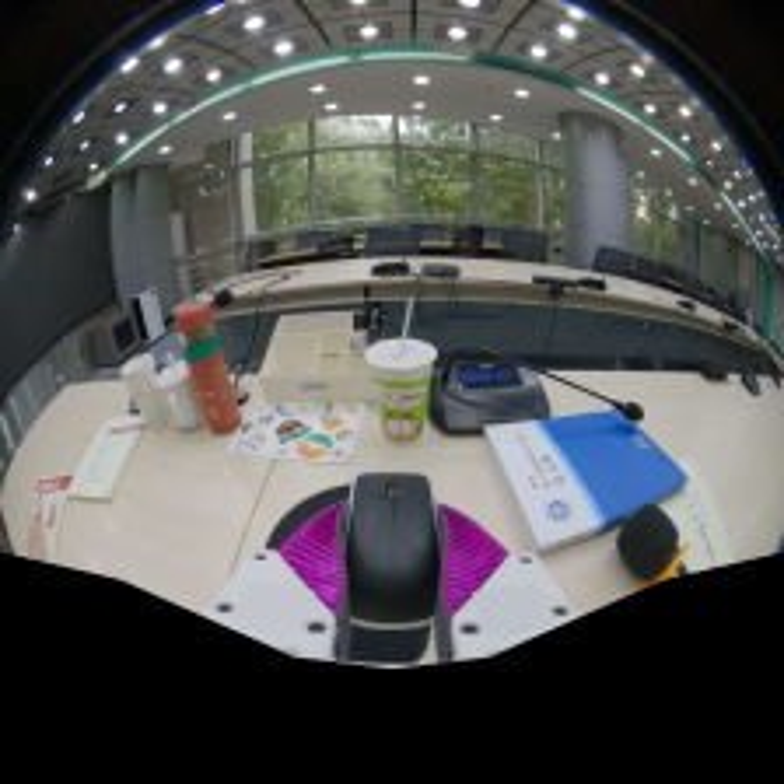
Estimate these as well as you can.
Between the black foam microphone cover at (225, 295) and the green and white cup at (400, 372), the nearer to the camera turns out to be the green and white cup.
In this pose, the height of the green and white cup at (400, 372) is 5.3 inches.
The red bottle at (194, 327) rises 8.4 inches from the table.
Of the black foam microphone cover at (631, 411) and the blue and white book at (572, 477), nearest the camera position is the blue and white book.
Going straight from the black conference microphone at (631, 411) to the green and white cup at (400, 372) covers 15.1 inches.
